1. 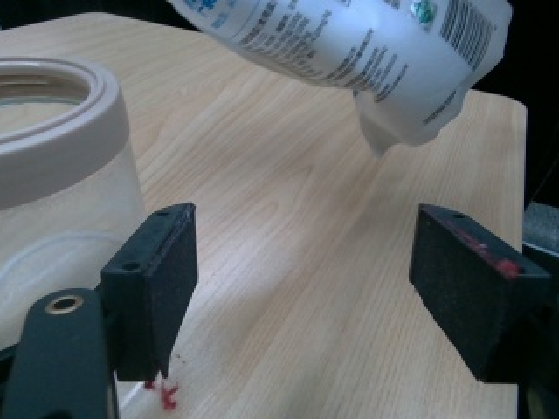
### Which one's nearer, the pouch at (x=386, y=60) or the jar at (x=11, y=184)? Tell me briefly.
The jar, it seems.

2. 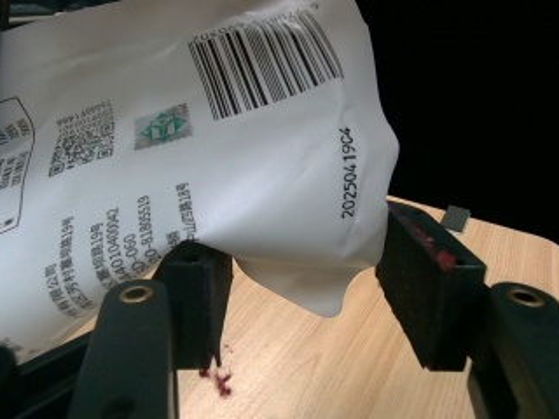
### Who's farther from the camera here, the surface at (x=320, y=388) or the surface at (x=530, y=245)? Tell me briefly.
The farther one is the surface at (x=530, y=245).

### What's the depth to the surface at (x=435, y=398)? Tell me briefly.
212 millimeters or so.

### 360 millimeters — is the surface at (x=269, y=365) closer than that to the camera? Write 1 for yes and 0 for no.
1

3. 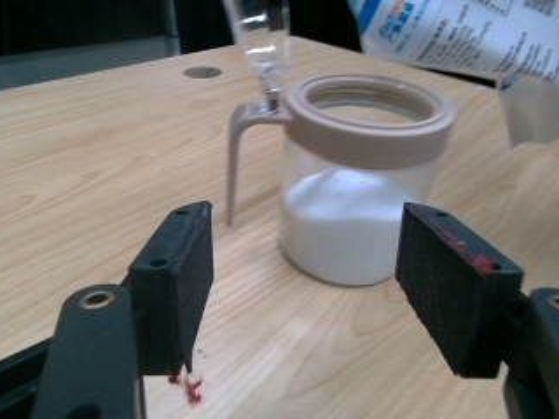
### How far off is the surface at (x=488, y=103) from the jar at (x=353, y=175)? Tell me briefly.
Best guess: 367 millimeters.

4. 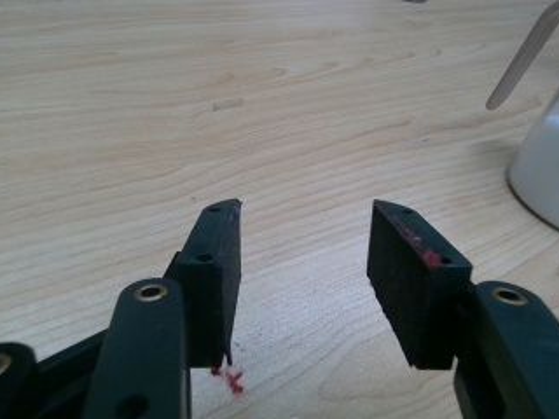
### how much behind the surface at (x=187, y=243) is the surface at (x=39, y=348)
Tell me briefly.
About 47 millimeters.

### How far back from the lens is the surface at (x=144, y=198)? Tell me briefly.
The camera is 182 millimeters from the surface at (x=144, y=198).

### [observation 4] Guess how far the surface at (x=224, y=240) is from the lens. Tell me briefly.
Its depth is about 82 millimeters.

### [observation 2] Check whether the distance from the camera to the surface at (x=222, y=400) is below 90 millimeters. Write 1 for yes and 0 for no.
0

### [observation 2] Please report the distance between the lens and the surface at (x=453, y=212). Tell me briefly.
Its depth is about 376 millimeters.

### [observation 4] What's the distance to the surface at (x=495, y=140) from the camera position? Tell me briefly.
I'd say 255 millimeters.

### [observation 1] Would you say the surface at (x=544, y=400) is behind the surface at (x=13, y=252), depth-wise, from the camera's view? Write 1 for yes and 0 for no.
0

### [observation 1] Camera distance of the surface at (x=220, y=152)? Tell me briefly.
It's about 271 millimeters away.

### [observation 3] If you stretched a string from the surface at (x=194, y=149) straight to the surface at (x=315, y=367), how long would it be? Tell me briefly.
Best guess: 217 millimeters.

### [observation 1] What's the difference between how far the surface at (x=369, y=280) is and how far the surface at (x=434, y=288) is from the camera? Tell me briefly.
The gap is 94 millimeters.

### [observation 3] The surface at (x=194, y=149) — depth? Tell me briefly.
The depth is 325 millimeters.

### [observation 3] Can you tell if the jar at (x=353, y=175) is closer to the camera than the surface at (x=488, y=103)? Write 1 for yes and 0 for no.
1

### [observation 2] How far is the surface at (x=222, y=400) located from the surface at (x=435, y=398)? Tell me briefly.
Roughly 119 millimeters in a straight line.

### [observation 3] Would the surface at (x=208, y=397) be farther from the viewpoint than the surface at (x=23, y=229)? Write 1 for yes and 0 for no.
0

